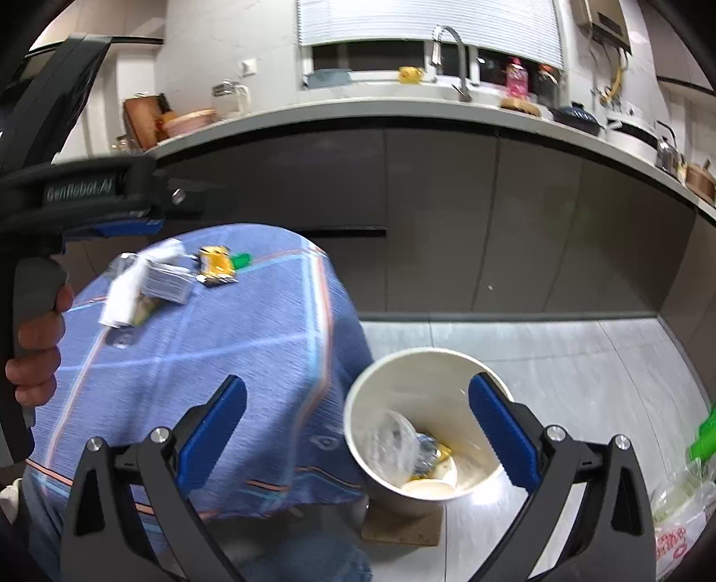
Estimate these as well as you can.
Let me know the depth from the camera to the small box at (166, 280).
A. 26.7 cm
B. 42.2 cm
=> A.
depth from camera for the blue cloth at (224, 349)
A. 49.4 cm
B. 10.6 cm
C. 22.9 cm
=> C.
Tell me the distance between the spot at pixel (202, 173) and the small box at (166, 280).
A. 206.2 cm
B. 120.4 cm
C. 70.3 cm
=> C.
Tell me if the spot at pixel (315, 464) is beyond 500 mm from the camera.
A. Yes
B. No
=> B.
